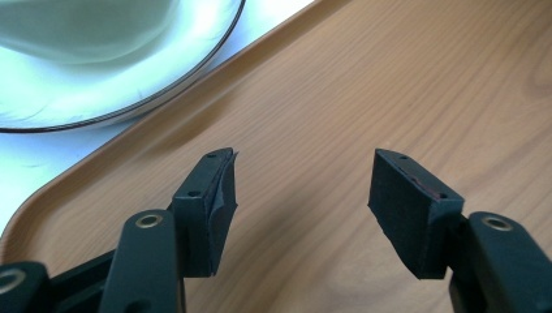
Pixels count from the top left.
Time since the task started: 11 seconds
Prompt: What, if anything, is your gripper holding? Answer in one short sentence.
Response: My gripper isn't holding anything.

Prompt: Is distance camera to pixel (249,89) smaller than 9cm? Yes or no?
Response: No.

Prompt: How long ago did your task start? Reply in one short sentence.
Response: The task started 11 seconds ago.

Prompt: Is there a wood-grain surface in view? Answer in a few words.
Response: Yes, there is.

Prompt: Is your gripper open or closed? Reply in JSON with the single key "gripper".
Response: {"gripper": "open"}

